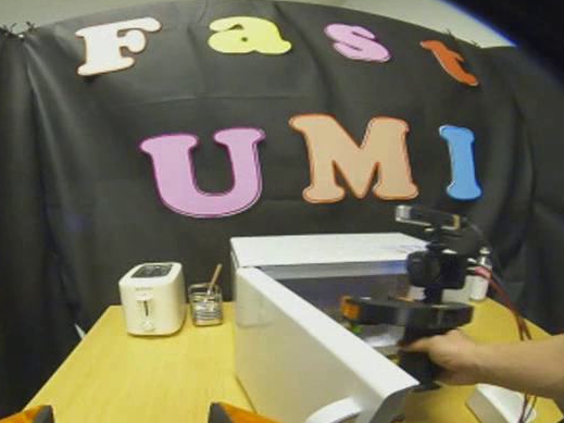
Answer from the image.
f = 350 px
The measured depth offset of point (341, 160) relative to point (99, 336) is 252 millimetres.
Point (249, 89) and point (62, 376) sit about 909 millimetres from each other.
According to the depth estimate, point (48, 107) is 773 millimetres from the camera.
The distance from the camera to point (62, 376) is 504 millimetres.
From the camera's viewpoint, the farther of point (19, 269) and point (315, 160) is point (315, 160).
